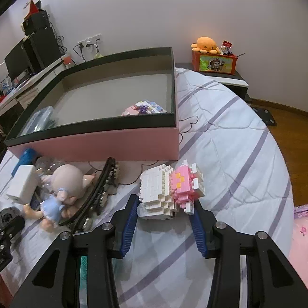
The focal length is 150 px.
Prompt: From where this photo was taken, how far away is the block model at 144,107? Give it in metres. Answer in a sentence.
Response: From where the picture was taken, the block model at 144,107 is about 0.166 m away.

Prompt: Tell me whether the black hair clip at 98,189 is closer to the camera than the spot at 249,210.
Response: No

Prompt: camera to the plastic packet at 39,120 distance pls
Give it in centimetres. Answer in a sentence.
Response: In camera coordinates, the plastic packet at 39,120 has a depth of 19.7 cm.

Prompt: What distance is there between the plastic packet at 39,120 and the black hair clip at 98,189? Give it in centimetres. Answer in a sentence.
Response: The direct distance between the plastic packet at 39,120 and the black hair clip at 98,189 works out to 19.1 cm.

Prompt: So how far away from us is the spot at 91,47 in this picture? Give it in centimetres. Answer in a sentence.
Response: The spot at 91,47 is at a depth of 94.7 cm.

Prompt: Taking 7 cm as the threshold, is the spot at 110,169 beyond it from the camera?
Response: Yes

